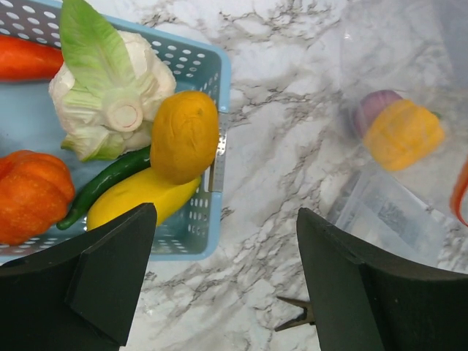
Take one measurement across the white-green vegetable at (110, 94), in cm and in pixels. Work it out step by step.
True size ≈ 11.7 cm
Edges: (100, 158), (121, 31)
Size in pixels = √((121 - 100)² + (158 - 31)²) = 129 px
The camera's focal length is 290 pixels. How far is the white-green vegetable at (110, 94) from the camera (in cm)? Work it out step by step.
Depth = focal length · true size / size in pixels = 290 · 11.7 / 129 = 26.3 cm
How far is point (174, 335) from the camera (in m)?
0.339
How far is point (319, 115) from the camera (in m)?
0.437
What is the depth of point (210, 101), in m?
0.263
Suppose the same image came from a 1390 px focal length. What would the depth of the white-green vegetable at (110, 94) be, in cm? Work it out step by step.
Depth = focal length · true size / size in pixels = 1390 · 11.7 / 129 = 126.1 cm
